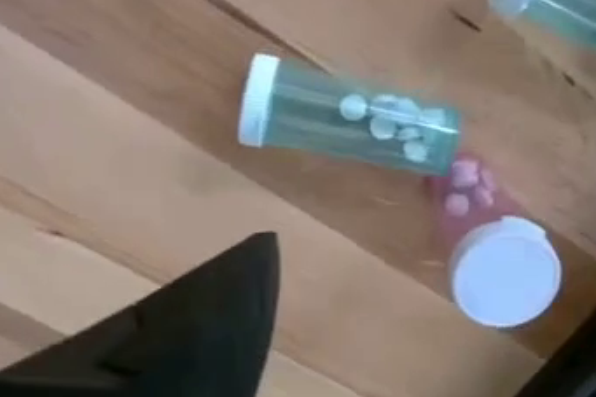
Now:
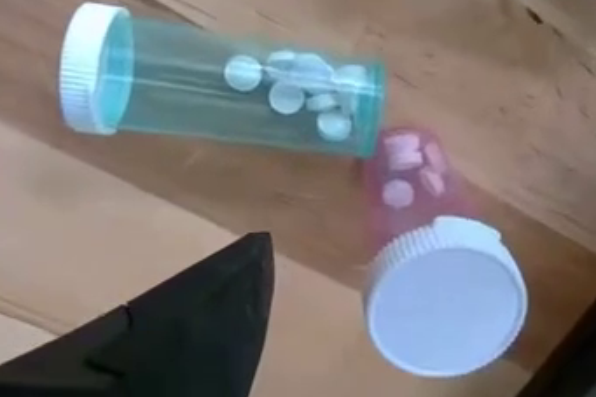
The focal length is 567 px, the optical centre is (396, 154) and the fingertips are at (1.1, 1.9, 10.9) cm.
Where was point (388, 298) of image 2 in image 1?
[470, 268]
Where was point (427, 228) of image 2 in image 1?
[497, 222]
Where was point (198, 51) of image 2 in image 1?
[325, 90]
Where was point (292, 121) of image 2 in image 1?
[385, 145]
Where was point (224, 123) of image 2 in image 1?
[336, 143]
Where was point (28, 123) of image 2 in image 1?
[192, 133]
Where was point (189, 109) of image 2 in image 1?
[312, 131]
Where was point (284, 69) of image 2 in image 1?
[384, 107]
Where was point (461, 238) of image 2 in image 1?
[520, 231]
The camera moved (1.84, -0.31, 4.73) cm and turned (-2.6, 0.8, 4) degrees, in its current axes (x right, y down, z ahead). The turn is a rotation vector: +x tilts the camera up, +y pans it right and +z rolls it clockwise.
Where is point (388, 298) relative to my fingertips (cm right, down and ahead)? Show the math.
Same point in image 1: (470, 268)
Lens distortion: small
With the camera's turn undone = (470, 268) rotated by (2.6, -0.8, -4) degrees = (468, 236)
Shift in x = 468 − 388 = 80 px
Pixels from centre = 468 − 396 = 72 px
Depth = (focal length × move right − pixels from centre × move ahead) / shift = (567 × 1.84 − 72 × 4.73) / 80 = (1043.28 − 340.56) / 80 = 702.72 / 80 = 8.8 cm
Right of the camera = (x − centre x) × depth / focal length = (388 − 396) × 8.8 / 567 = -0.1 cm
Down from the camera = (y − centre y) × depth / focal length = (298 − 154) × 8.8 / 567 = 2.2 cm
Offset = (right, down, depth) − fingertips = (-0.1, 2.2, 8.8) − (1.1, 1.9, 10.9) = (-1.2, 0.3, -2.1) cm
Is that point where the fingertips would close? yes
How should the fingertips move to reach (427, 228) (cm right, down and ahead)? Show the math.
Same point in image 1: (497, 222)
Lens distortion: small
With the camera's turn undone = (497, 222) rotated by (2.6, -0.8, -4) degrees = (492, 189)
Shift in x = 492 − 427 = 65 px
Pixels from centre = 492 − 396 = 96 px
Depth = (focal length × move right − pixels from centre × move ahead) / shift = (567 × 1.84 − 96 × 4.73) / 65 = (1043.28 − 454.08) / 65 = 589.2 / 65 = 9.1 cm
Right of the camera = (x − centre x) × depth / focal length = (427 − 396) × 9.1 / 567 = 0.5 cm
Down from the camera = (y − centre y) × depth / focal length = (228 − 154) × 9.1 / 567 = 1.2 cm
Offset = (right, down, depth) − fingertips = (0.5, 1.2, 9.1) − (1.1, 1.9, 10.9) = (-0.6, -0.7, -1.8) cm
Is that point where the fingertips would close? maybe
